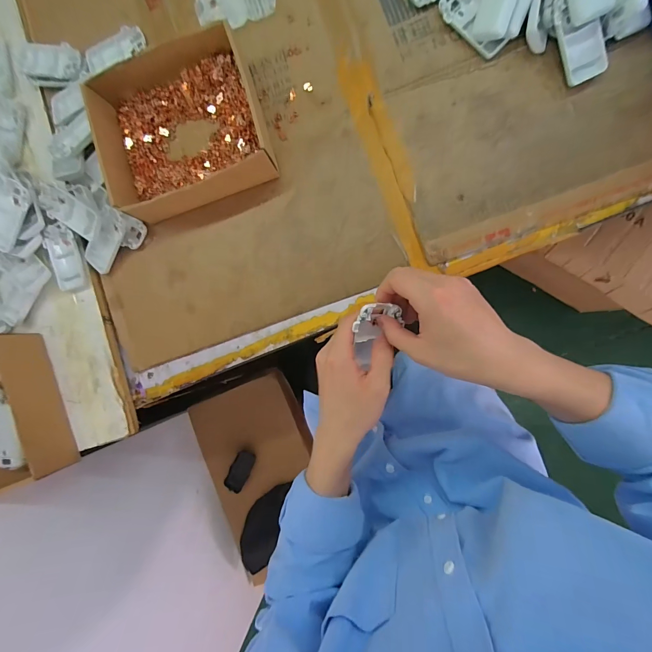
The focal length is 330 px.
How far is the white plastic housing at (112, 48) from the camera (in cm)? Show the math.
Edges: (86, 67), (143, 33)
True size: about 9.8 cm
Size in pixels = sqrt((143 - 86)^2 + (67 - 33)^2) = 66 px
Distance = focal length * true size / size in pixels = 330 * 9.8 / 66 = 49.0 cm
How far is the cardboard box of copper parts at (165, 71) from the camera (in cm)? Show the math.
Edges: (98, 159), (258, 100)
True size: about 23.1 cm
Size in pixels = sqrt((258 - 98)^2 + (159 - 100)^2) = 171 px
Distance = focal length * true size / size in pixels = 330 * 23.1 / 171 = 44.6 cm
